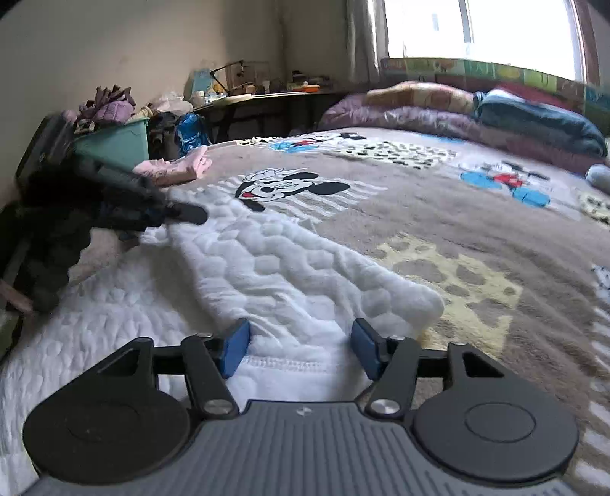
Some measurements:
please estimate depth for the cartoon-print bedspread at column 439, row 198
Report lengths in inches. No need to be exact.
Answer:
Roughly 14 inches
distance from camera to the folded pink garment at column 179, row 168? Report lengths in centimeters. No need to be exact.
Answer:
Roughly 57 centimeters
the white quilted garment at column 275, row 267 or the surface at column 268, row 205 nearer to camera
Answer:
The white quilted garment at column 275, row 267
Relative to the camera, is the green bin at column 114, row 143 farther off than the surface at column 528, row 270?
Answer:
Yes
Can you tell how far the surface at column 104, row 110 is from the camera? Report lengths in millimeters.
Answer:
Roughly 899 millimeters
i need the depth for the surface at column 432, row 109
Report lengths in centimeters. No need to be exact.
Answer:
Roughly 98 centimeters
